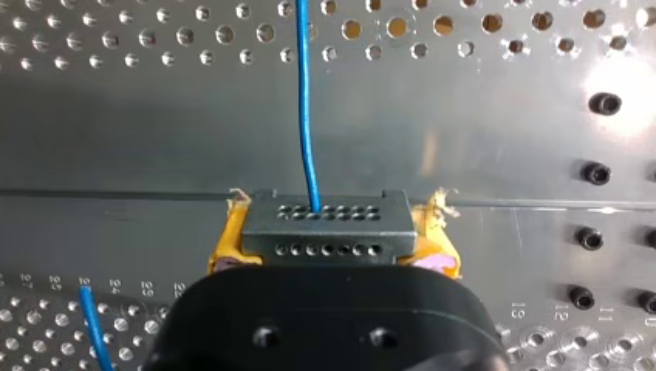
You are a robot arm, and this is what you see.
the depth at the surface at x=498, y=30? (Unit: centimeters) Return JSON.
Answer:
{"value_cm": 19.9}
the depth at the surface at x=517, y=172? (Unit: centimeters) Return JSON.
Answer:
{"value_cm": 21.2}
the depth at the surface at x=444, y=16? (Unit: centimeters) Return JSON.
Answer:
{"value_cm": 20.1}
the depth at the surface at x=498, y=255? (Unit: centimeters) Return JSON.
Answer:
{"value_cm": 22.3}
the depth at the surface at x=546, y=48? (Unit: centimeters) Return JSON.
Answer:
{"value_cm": 19.7}
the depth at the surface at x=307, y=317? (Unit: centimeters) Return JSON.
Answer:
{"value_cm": 7.7}
